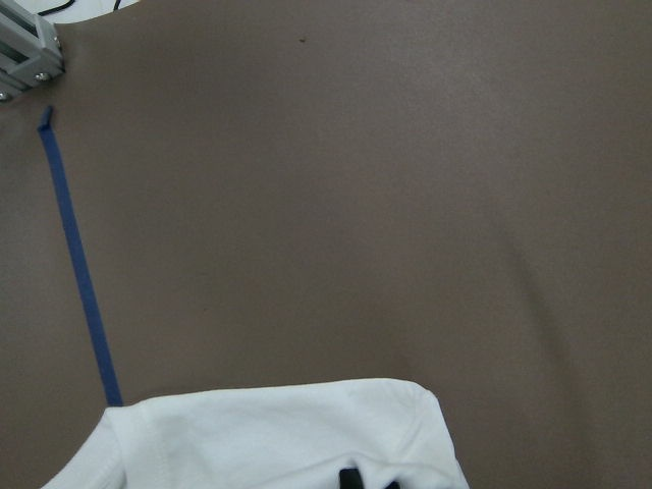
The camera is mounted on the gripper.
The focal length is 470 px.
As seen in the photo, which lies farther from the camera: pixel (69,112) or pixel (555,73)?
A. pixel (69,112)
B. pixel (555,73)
A.
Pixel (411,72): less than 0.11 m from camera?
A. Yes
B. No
B.
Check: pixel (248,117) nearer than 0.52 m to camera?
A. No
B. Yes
B.
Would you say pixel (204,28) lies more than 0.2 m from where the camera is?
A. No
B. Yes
B.
